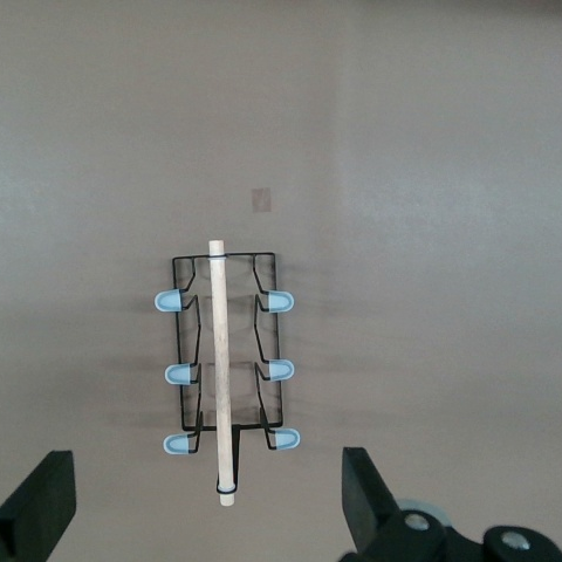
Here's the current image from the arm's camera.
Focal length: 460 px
Tell me how far into the scene the holder at pixel (281, 370) sits, measured from the camera. Answer in a sentence.
In this image, the depth of the holder at pixel (281, 370) is roughly 0.447 m.
How far left or right of the fingertips is the holder at pixel (281, 370)? Answer in a sentence.
Taken left-right from the claw, the holder at pixel (281, 370) is located 0.052 m to the right.
